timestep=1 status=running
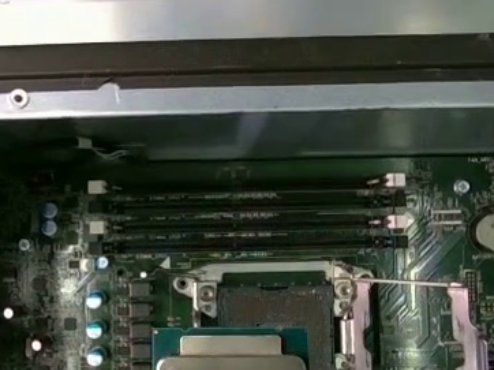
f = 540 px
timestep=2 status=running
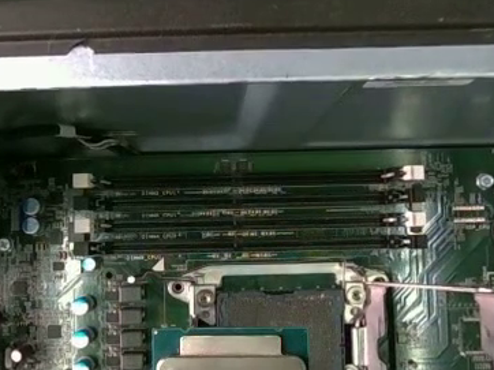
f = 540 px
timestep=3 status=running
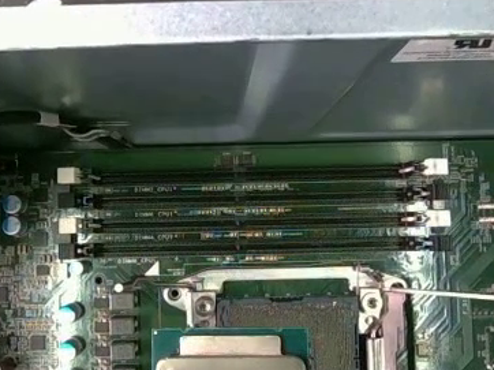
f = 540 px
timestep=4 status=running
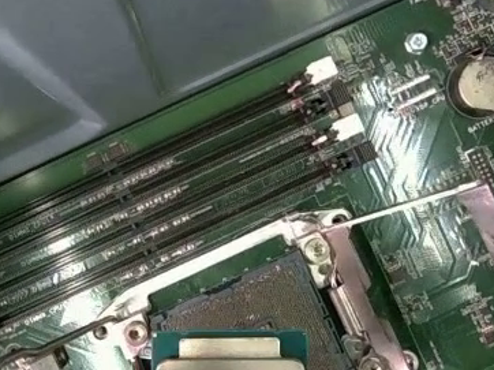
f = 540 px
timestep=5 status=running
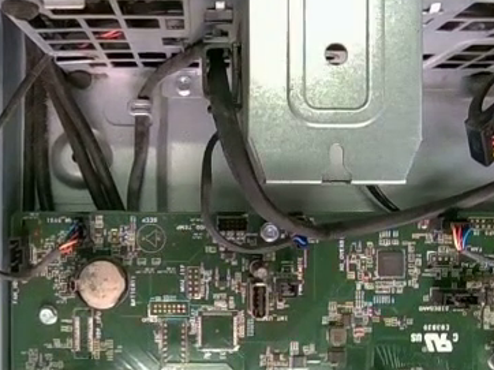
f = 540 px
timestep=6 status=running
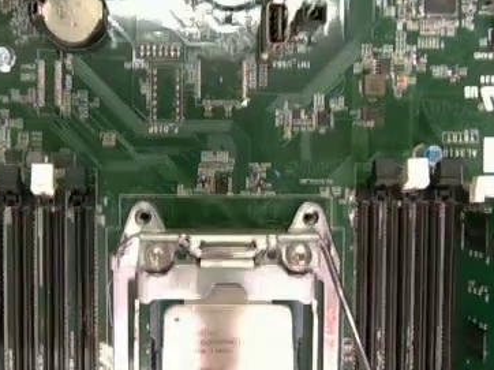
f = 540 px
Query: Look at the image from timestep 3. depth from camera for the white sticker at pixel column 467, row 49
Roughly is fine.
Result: About 13 cm.
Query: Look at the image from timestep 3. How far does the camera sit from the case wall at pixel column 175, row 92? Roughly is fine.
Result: About 16 cm.
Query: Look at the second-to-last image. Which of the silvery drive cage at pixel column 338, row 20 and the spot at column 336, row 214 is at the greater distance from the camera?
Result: The spot at column 336, row 214.
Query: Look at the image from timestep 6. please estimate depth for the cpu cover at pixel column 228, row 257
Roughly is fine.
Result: About 17 cm.
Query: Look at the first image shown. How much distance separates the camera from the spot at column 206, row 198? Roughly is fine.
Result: About 28 cm.
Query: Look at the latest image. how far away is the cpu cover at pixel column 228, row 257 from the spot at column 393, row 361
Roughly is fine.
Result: About 7 cm.
